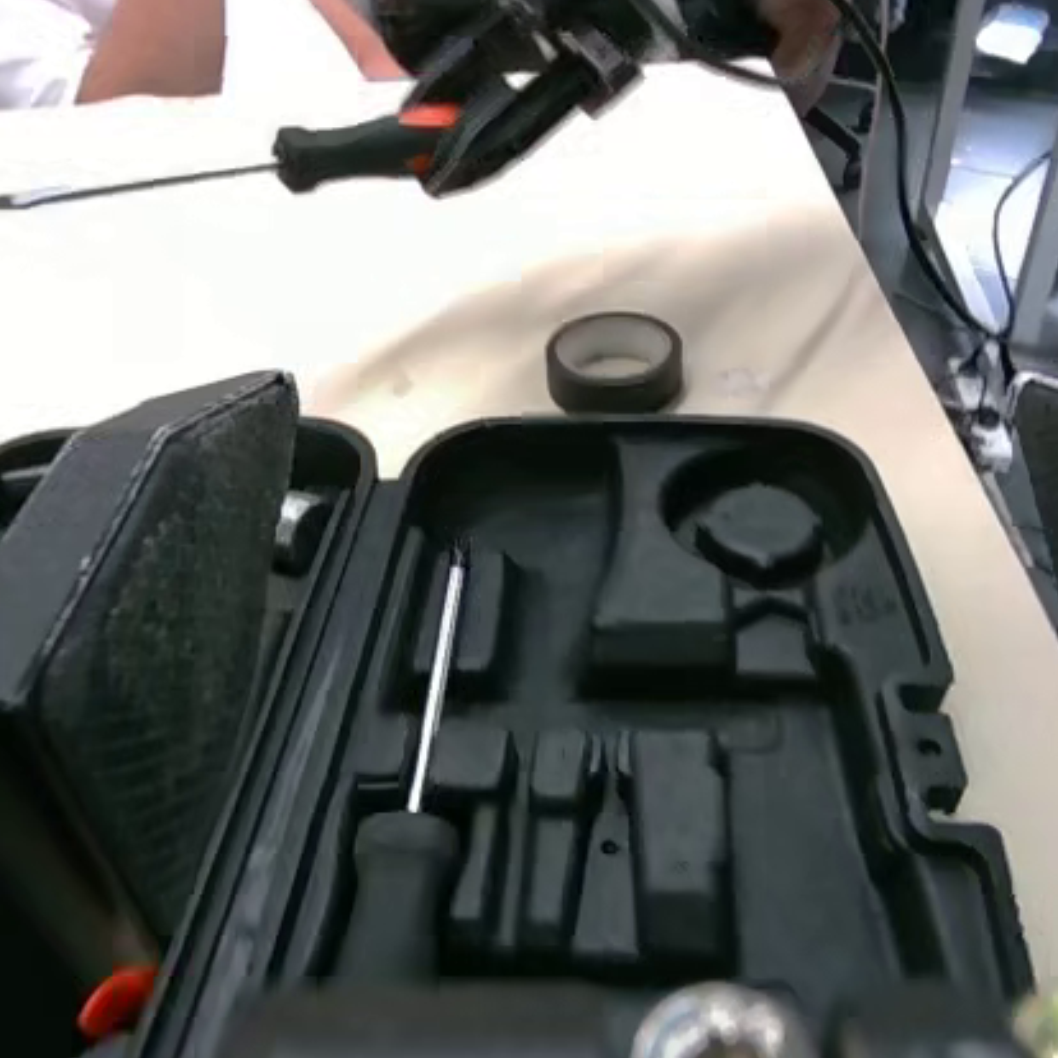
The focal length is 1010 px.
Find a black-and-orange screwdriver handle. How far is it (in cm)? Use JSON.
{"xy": [389, 146], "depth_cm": 33.9}
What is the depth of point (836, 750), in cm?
23.3
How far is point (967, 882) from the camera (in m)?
0.191
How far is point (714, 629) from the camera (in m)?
0.247
